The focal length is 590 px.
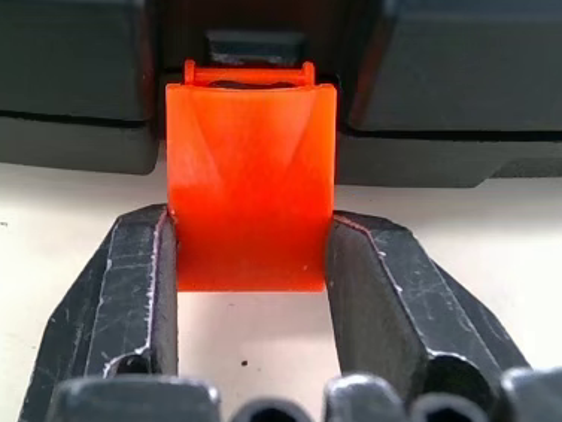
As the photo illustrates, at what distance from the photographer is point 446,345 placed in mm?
67

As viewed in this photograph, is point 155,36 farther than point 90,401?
Yes

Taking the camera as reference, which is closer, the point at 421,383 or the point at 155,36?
the point at 421,383

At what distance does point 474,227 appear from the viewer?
141 millimetres

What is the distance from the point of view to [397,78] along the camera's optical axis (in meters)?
0.099

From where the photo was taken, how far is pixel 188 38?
0.333 feet

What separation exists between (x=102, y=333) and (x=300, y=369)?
0.060 metres

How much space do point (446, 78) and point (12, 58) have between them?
0.235ft

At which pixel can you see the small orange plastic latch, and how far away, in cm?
(251, 181), 9.7 cm

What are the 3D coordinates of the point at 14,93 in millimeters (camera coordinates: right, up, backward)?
(-47, 21, -100)

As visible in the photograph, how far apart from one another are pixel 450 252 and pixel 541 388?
0.264 ft

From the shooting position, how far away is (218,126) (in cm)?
9.5

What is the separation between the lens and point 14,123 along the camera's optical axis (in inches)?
4.27

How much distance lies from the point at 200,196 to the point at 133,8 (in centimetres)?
3.1

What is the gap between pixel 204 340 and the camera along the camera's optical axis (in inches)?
4.61

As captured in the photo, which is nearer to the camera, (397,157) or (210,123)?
(210,123)

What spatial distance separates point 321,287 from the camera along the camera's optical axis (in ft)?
0.347

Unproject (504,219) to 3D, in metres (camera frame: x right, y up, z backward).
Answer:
(0.051, -0.002, -0.143)
